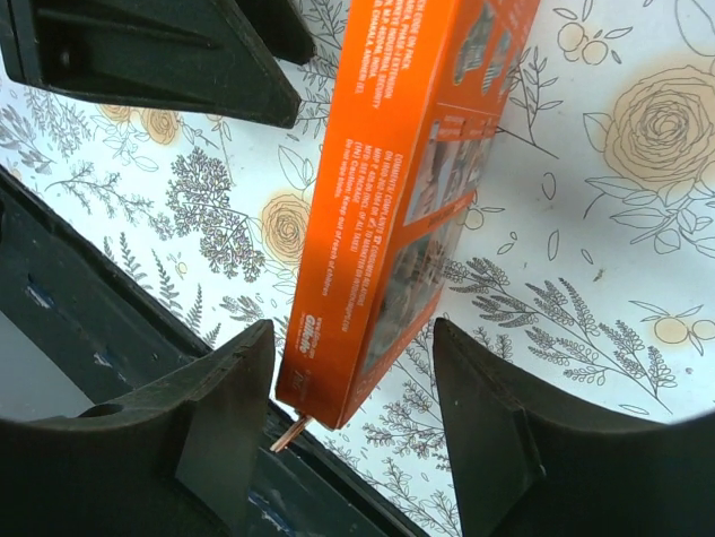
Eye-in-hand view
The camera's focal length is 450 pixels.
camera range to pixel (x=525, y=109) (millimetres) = 176
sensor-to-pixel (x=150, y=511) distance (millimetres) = 64
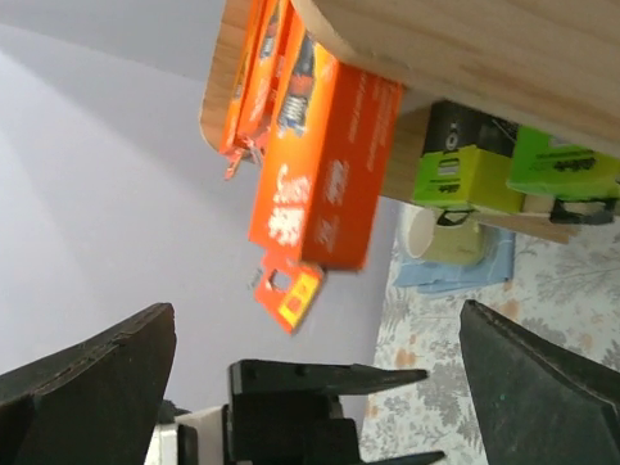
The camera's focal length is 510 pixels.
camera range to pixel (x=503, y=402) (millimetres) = 110
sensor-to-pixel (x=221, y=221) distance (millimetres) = 1057
